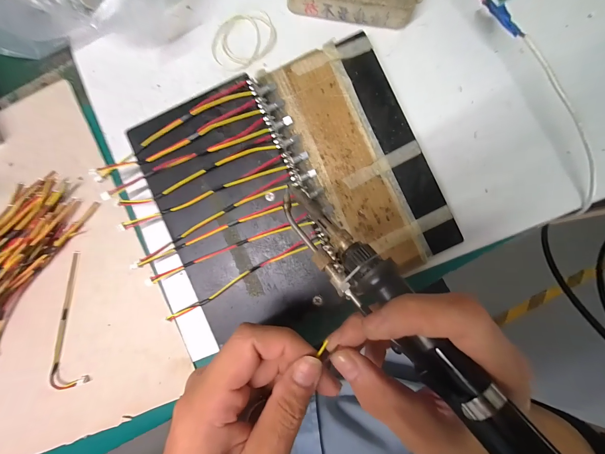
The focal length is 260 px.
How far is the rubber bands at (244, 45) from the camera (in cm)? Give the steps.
Endpoints: (212, 42), (276, 42)
Real span ~ 6.0 cm
Span in pixels = 276 - 212 = 64 px
Depth = focal length * real span / span in pixels = 260 * 6.0 / 64 = 24.4 cm
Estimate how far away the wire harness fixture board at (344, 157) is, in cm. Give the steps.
Endpoints: (149, 264), (415, 138)
Real span ~ 25.5 cm
Span in pixels = sqrt((415 - 149)**2 + (264 - 138)**2) = 294 px
Depth = focal length * real span / span in pixels = 260 * 25.5 / 294 = 22.6 cm
